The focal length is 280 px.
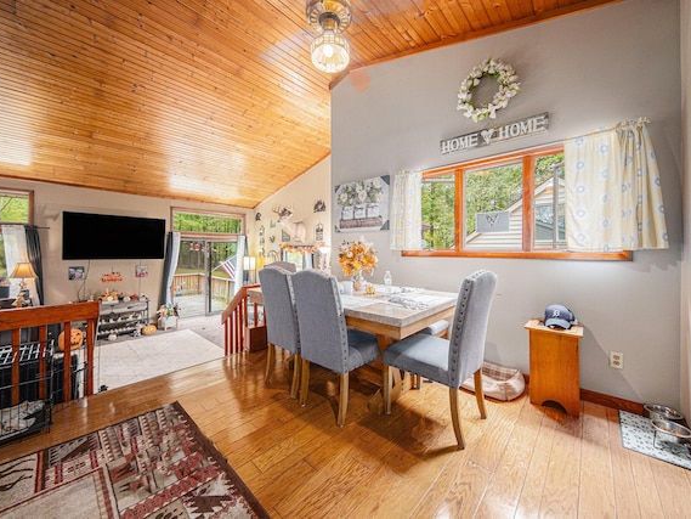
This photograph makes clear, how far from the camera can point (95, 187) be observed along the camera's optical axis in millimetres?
5237

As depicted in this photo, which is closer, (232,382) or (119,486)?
(119,486)

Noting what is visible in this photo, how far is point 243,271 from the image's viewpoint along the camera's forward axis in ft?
23.4

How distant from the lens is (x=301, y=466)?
156 centimetres

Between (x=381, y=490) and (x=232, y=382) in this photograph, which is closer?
(x=381, y=490)

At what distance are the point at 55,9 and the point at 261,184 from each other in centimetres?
373

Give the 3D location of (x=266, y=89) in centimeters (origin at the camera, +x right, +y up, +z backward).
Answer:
(-101, 219, -367)

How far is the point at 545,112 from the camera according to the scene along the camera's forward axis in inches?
90.8

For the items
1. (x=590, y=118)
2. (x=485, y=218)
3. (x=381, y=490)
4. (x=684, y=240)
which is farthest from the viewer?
(x=485, y=218)

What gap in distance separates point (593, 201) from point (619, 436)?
1.58 meters

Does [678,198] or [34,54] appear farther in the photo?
[34,54]

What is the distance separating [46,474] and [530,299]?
132 inches

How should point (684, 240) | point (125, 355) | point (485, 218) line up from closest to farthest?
point (684, 240)
point (485, 218)
point (125, 355)

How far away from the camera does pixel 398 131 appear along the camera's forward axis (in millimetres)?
3263

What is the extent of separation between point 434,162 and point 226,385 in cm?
294

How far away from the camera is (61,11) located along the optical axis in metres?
2.47

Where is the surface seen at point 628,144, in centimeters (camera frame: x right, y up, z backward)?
(196, 80, -192)

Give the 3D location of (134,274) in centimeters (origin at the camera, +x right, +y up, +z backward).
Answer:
(-433, -30, -590)

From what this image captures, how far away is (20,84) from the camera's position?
2987 mm

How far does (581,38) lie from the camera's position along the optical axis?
2.17m

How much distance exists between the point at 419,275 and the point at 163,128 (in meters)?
3.93

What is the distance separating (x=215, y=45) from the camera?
9.91 ft

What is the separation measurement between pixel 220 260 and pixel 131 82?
451cm
